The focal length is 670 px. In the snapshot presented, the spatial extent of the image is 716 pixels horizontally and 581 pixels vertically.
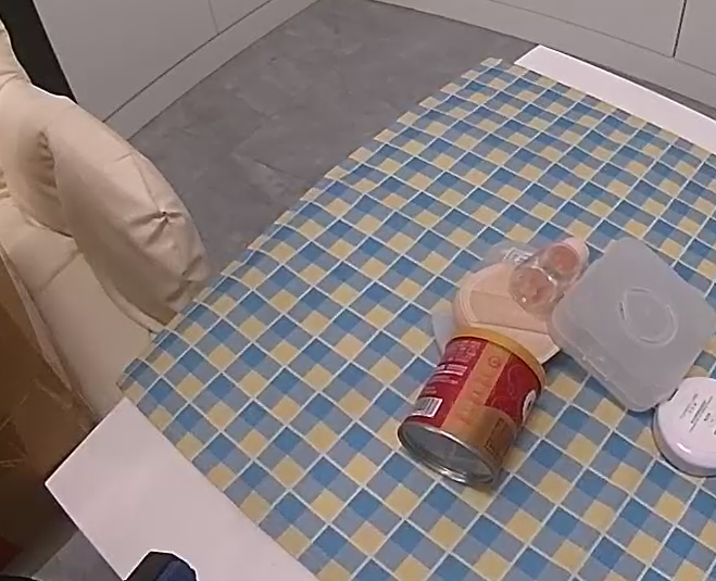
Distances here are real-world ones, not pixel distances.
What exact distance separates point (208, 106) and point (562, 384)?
121.3cm

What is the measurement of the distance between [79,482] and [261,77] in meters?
1.21

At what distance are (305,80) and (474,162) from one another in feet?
3.26

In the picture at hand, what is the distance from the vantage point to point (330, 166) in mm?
1208

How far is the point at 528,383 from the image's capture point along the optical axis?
0.33 metres

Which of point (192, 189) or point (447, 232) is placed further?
point (192, 189)

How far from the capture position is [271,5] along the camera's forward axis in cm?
152.6

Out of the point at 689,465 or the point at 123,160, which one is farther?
the point at 123,160

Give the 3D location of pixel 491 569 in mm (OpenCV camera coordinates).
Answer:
(65, 140, 310)

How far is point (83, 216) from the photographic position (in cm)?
48.1

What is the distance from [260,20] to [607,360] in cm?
142.2

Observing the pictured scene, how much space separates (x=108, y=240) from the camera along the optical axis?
18.38 inches

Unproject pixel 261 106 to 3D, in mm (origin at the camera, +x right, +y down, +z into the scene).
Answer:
(-209, -384, 1361)

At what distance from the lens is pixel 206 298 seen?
0.45 metres

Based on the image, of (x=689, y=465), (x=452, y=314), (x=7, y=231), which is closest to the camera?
(x=689, y=465)

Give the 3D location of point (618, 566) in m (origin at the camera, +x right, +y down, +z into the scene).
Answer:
(0.129, 0.139, 0.298)

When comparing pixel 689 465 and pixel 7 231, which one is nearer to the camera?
pixel 689 465

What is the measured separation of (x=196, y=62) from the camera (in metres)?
1.43

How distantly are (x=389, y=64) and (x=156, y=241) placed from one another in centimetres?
106.8

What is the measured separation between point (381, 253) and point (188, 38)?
1148 mm

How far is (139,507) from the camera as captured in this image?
14.20 inches

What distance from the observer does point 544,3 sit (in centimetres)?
129.2

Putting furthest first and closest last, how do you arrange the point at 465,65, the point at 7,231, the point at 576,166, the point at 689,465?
the point at 465,65 > the point at 7,231 > the point at 576,166 > the point at 689,465
